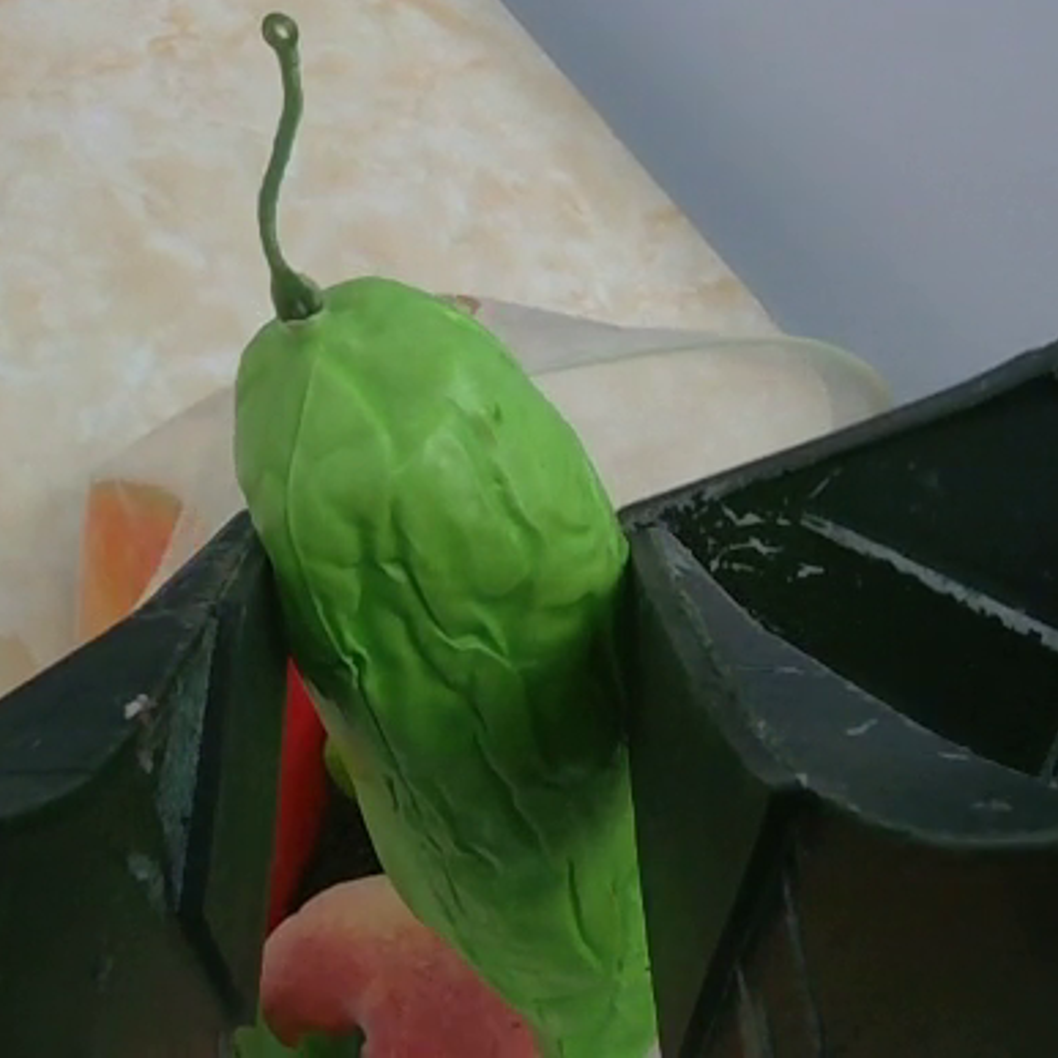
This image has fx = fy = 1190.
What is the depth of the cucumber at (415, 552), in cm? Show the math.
Actual size ≈ 3.6 cm
Endpoints: (283, 610), (597, 475)
Apparent size = sqrt((597 - 283)^2 + (610 - 475)^2) = 342 px
Depth = focal length * actual size / apparent size = 1190 * 3.6 / 342 = 12.5 cm
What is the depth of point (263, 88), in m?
0.556
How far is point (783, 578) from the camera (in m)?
0.187
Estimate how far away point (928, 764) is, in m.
0.076
